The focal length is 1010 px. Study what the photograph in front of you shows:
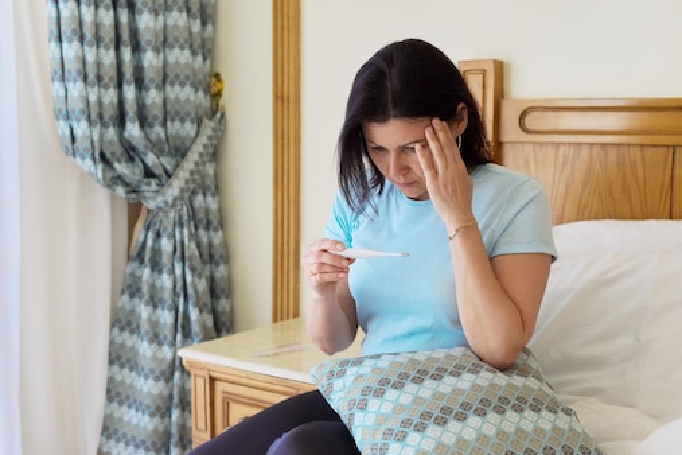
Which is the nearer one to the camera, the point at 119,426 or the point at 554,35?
the point at 554,35

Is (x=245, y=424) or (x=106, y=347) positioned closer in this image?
(x=245, y=424)

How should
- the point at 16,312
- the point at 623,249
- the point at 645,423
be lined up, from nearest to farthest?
the point at 645,423 < the point at 623,249 < the point at 16,312

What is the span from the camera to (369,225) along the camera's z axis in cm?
185

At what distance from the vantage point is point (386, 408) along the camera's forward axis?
1.48m

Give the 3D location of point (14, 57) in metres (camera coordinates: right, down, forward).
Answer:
(-0.79, -0.41, 2.47)

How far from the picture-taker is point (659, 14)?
2.16m

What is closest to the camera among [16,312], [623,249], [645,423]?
[645,423]

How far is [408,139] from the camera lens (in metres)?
1.69

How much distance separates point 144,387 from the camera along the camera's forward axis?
272 centimetres

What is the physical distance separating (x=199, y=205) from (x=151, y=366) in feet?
1.52

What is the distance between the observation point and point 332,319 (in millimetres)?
1859

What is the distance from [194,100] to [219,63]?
6.4 inches

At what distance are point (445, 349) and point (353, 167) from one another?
0.40 m

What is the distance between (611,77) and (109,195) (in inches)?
52.9

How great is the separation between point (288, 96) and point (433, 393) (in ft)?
4.65

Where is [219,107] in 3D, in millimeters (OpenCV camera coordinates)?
(-343, -342, 2877)

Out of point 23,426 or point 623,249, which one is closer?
point 623,249

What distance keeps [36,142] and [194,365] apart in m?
0.70

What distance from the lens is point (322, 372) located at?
160 centimetres

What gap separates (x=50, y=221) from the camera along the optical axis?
2619mm

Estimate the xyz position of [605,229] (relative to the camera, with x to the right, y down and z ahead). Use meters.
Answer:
(0.56, 0.00, 2.13)

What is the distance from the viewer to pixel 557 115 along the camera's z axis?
228 cm
